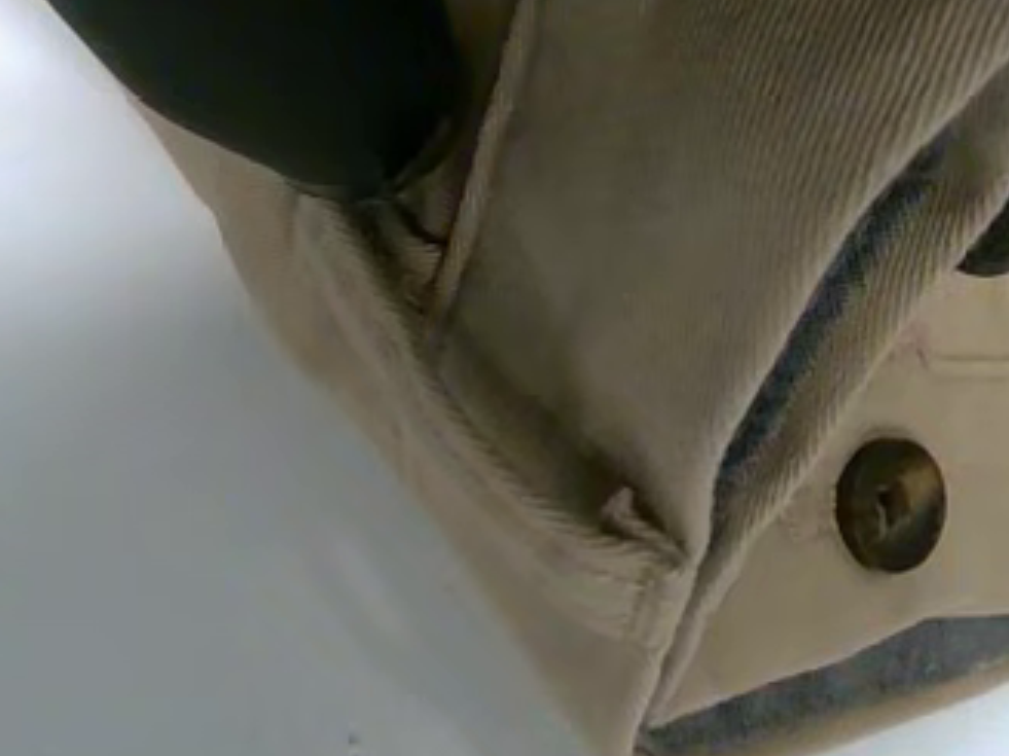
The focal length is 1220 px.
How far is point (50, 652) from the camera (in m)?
0.15
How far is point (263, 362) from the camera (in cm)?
16.3
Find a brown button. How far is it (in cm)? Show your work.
Position in the image: (890, 510)
Endpoints: (891, 439), (891, 572)
Size in pixels = 572 - 439 = 133 px
Real size: about 1.9 cm
Distance from the camera = focal length * real size / size in pixels = 1220 * 1.9 / 133 = 17.4 cm
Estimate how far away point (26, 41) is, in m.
0.17
